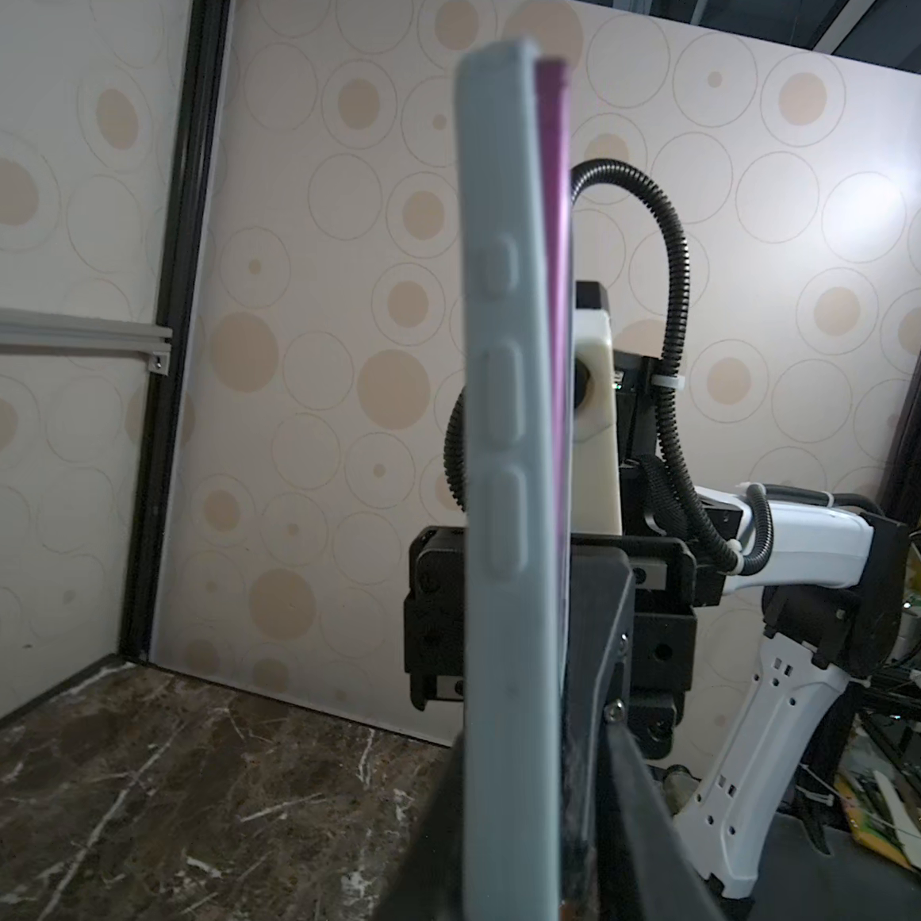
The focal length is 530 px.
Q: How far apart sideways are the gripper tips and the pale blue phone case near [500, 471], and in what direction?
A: left 0.3 cm
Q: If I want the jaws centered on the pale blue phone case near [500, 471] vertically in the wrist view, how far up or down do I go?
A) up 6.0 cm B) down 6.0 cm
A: A)
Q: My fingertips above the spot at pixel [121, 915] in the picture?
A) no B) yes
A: B)
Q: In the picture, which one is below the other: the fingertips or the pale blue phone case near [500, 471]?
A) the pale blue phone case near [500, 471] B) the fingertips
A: B)
